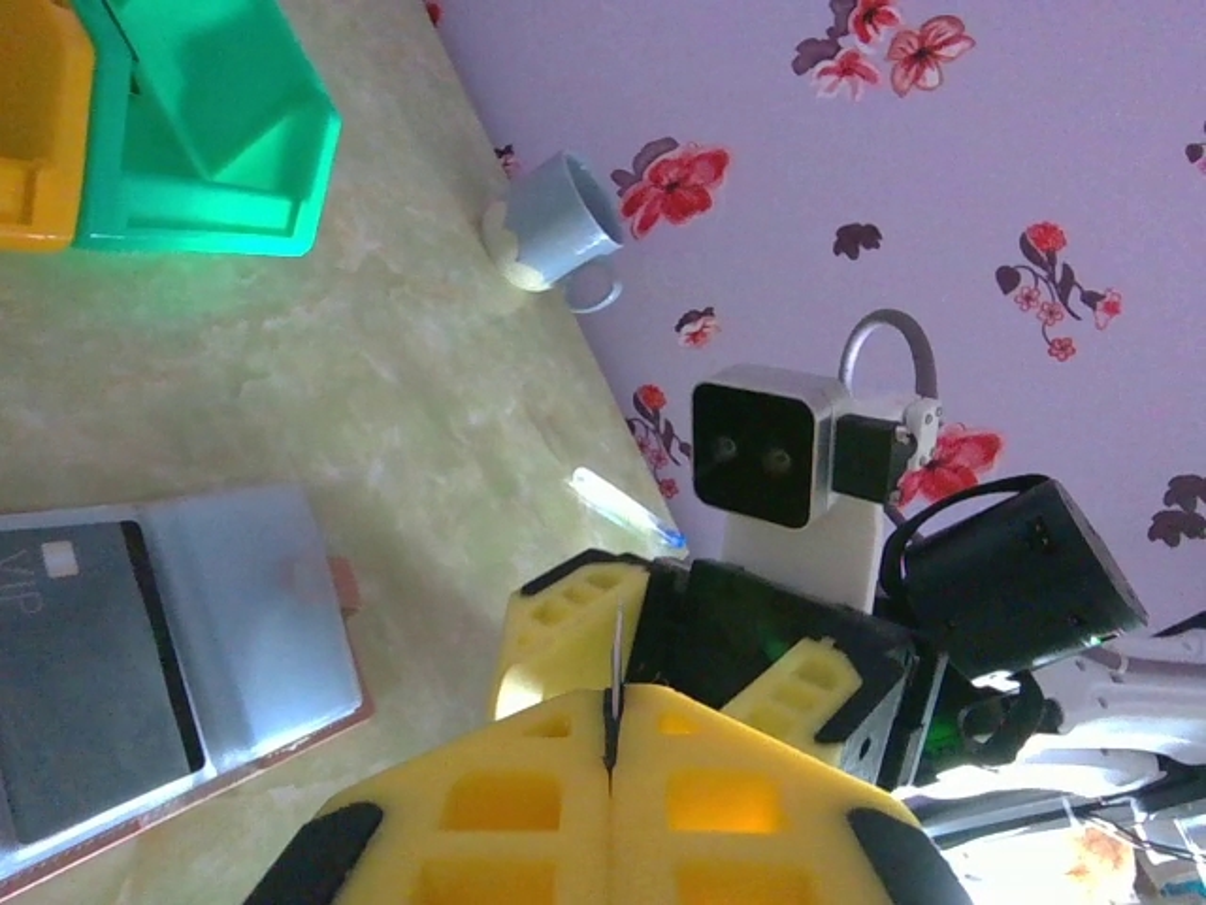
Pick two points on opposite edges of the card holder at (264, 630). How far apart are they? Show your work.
Real size ≈ 10.0 cm
Edge pixels: (151, 505), (183, 806)
Apparent size = √((183 − 151)² + (806 − 505)²) = 303 px
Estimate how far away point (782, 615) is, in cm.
21.3
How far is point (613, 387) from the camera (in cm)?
76.7
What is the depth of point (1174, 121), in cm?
57.7
